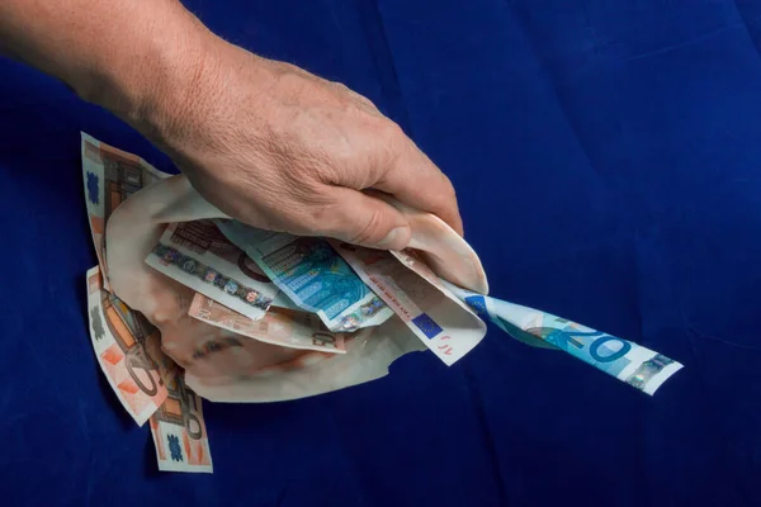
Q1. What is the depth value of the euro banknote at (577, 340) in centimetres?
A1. 46.2

